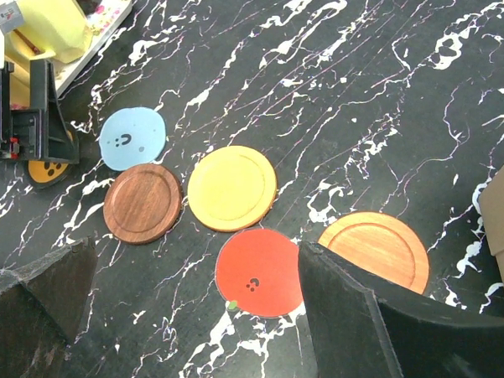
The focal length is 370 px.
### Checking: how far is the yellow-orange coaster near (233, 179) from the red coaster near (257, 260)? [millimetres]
About 83 mm.

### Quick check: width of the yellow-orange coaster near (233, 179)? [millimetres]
About 89 mm.

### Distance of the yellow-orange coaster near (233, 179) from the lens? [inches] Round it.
About 14 in.

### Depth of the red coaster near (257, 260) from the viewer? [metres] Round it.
About 0.33 m.

